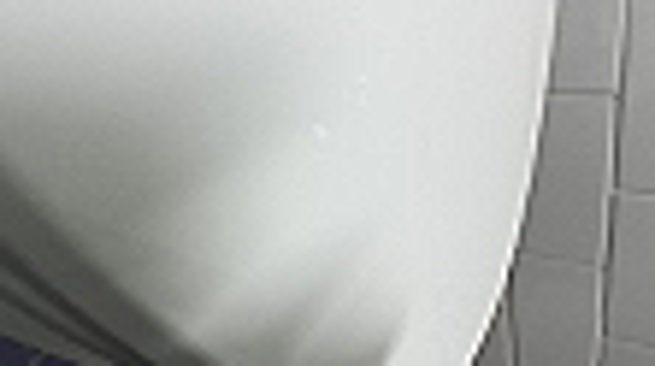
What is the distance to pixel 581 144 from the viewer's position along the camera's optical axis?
0.41 metres

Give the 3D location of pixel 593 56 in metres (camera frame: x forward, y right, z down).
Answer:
(0.384, 0.183, -0.088)

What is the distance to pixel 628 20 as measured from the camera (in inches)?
14.40

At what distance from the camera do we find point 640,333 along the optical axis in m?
0.46

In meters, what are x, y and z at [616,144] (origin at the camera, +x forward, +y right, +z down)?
(0.401, 0.208, -0.028)

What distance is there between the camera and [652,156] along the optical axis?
39.3 cm

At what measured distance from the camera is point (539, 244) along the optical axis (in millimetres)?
466

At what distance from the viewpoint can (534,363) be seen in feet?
1.75

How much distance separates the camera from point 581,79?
39.4 centimetres

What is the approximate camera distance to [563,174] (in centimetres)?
42.9

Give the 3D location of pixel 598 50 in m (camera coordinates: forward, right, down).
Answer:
(0.381, 0.186, -0.091)

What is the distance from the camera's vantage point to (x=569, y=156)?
420 millimetres
